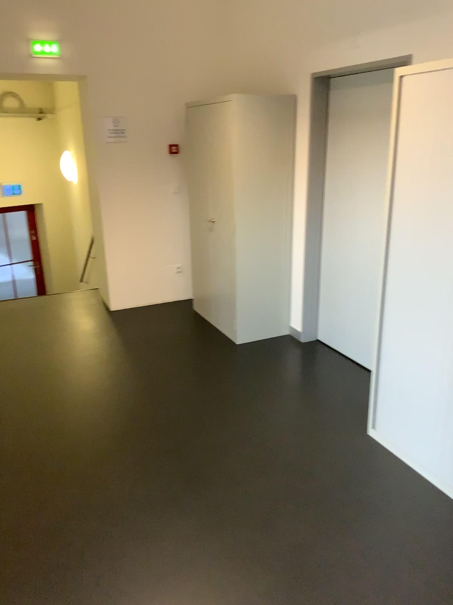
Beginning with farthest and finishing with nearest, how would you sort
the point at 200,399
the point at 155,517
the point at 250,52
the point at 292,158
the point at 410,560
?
the point at 250,52 → the point at 292,158 → the point at 200,399 → the point at 155,517 → the point at 410,560

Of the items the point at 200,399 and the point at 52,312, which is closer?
the point at 200,399

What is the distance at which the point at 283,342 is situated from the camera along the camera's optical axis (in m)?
4.10

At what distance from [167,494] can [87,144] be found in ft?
10.9

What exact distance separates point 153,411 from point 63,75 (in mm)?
2903

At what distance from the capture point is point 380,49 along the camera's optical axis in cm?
291

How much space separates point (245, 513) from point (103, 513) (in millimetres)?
633

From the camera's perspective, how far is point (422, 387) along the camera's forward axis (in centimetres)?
238

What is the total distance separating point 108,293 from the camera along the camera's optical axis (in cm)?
487

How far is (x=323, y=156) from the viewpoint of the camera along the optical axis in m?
3.73

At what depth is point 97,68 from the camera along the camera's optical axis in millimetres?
4320

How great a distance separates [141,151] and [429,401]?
345 cm

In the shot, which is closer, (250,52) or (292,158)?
(292,158)

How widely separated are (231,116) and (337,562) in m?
2.87

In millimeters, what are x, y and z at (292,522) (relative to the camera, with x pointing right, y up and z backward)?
(292, -984, -2186)

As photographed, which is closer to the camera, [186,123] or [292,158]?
[292,158]

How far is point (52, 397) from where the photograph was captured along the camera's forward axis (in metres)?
3.27

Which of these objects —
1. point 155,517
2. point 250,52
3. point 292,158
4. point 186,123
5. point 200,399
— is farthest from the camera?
point 186,123

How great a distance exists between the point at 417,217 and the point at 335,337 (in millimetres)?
1808

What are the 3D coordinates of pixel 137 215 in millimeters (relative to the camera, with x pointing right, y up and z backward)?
(-853, 776, -4828)

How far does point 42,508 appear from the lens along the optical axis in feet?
7.48

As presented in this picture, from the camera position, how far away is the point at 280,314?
13.9 feet

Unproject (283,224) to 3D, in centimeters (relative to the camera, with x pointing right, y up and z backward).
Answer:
(46, 57, -399)
